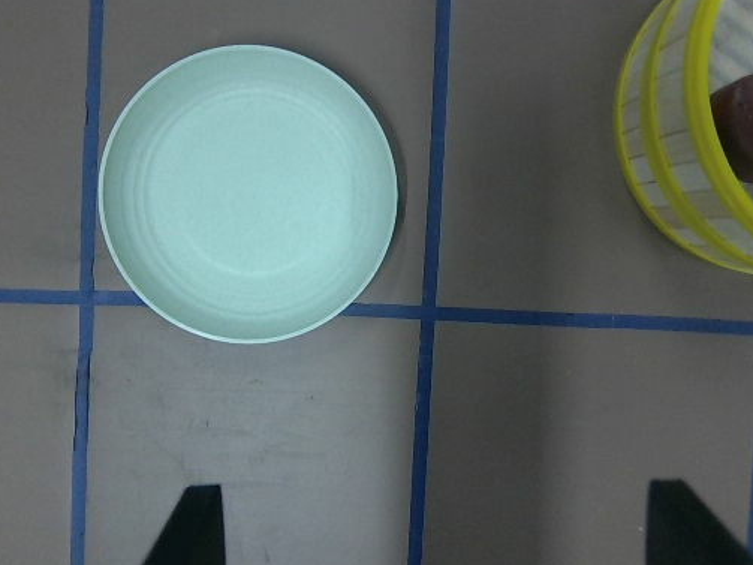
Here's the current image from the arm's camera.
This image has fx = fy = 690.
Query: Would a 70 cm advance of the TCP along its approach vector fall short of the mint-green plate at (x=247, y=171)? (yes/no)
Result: no
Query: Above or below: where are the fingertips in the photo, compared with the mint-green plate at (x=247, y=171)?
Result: below
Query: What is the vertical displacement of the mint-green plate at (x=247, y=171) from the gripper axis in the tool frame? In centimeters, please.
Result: up by 7.7
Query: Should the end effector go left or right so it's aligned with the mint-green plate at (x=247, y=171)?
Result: left
